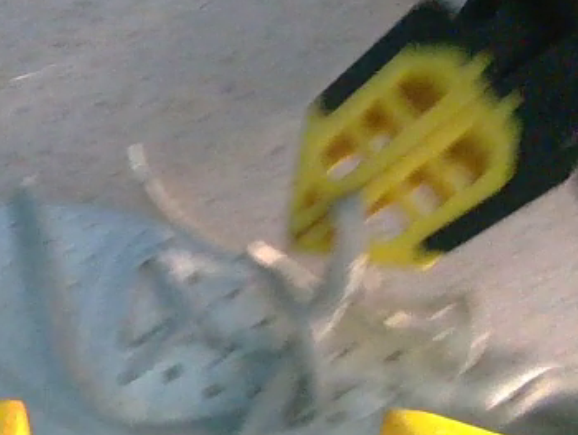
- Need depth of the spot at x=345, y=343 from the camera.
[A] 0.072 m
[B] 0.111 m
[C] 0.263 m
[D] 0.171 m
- [D] 0.171 m
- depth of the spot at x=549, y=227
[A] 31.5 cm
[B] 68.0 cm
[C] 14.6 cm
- [A] 31.5 cm
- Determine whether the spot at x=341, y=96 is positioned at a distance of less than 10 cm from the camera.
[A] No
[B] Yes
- [A] No
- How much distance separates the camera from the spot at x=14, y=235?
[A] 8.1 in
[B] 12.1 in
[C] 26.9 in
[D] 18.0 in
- [A] 8.1 in
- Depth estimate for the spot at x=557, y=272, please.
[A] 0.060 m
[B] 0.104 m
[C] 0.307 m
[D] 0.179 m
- [C] 0.307 m
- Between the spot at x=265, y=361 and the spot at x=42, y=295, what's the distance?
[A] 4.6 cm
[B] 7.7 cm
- [B] 7.7 cm
